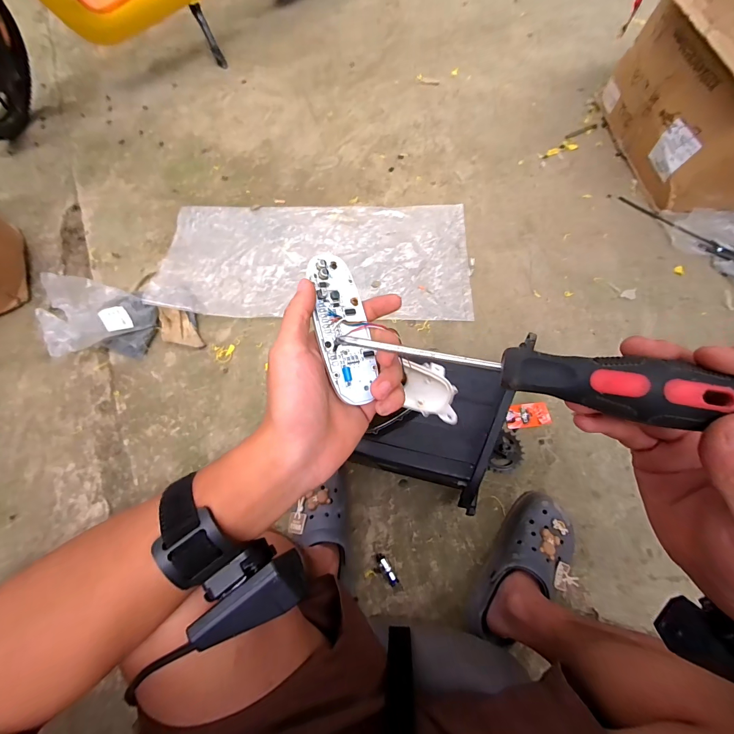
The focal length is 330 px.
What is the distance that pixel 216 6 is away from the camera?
135.6cm

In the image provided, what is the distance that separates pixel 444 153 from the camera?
101.9 centimetres

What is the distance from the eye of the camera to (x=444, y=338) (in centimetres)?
78.8

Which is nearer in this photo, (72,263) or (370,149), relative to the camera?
(72,263)

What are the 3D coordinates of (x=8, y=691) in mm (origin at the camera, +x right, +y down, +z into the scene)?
(-173, 157, 161)

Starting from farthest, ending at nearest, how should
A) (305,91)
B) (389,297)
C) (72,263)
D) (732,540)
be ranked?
(305,91) → (72,263) → (389,297) → (732,540)

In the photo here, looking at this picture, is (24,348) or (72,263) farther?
(72,263)

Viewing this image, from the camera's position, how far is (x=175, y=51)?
4.192 feet

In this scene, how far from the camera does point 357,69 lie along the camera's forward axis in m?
1.185

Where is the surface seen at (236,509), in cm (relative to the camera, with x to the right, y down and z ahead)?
(-7.7, 8.4, 19.6)

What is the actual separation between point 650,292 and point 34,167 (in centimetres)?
179.1

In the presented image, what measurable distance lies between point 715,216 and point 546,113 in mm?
599

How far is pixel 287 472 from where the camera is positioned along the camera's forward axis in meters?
0.203

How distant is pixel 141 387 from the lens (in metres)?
0.757

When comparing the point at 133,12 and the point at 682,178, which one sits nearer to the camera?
the point at 682,178

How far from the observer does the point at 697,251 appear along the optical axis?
836 millimetres

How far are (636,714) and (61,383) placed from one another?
1074mm

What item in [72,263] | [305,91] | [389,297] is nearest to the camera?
[389,297]

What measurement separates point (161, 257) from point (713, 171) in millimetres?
1368

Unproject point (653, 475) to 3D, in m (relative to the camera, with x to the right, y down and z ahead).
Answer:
(0.177, 0.067, 0.207)

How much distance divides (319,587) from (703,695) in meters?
0.359

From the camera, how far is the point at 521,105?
1115 mm

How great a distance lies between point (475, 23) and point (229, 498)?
172.0 centimetres
